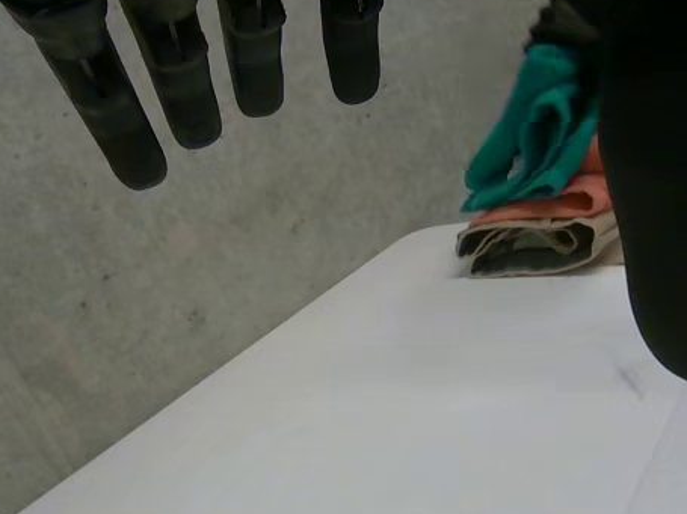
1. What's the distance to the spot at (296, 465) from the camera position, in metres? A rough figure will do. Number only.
0.47
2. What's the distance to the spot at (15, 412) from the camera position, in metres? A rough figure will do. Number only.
0.60
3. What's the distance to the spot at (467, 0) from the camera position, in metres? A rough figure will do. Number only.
1.21
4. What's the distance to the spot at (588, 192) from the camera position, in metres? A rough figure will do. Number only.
0.58
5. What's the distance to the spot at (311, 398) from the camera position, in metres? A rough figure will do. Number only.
0.57
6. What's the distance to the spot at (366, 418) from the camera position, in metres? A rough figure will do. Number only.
0.49
